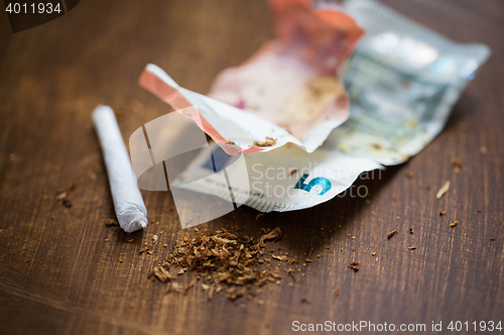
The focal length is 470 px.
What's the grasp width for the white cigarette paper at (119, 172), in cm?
approx. 1 cm
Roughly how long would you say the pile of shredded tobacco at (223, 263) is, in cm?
approx. 5 cm
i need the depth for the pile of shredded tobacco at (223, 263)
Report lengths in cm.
approx. 16 cm
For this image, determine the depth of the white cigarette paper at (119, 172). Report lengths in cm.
approx. 18 cm
